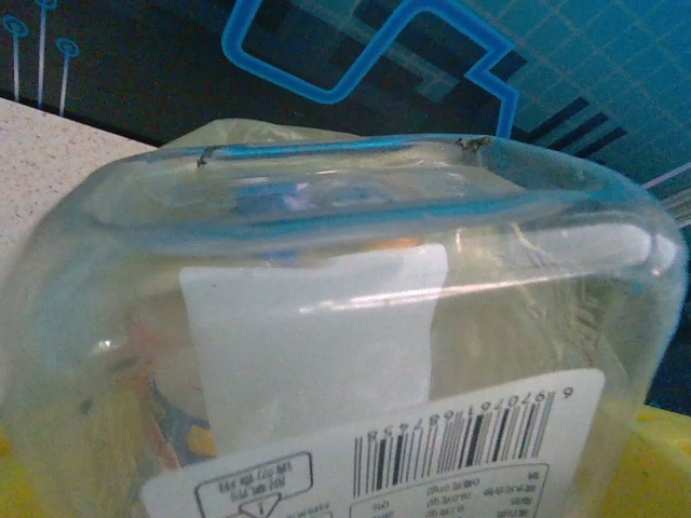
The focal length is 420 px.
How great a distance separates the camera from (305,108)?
44.3 centimetres

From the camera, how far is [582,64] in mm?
412

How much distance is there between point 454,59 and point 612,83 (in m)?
0.179

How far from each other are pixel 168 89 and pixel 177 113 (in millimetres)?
32

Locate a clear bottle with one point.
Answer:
(356, 356)

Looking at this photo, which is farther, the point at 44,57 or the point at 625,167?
the point at 625,167

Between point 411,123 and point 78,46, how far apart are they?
1.078 feet

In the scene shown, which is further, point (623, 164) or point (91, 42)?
point (623, 164)

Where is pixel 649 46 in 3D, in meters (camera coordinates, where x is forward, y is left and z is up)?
(0.398, -0.291, 0.202)

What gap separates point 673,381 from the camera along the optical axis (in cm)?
60.7

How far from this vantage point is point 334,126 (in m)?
0.470

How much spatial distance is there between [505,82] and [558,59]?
51mm

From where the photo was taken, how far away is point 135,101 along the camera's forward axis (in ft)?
1.377

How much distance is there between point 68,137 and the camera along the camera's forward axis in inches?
16.43

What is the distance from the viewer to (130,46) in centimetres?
36.7

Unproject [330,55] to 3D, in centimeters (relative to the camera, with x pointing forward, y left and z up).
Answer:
(38.9, 1.3, 18.8)

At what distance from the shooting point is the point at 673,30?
38.6cm

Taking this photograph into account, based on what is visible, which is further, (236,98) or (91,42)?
(236,98)
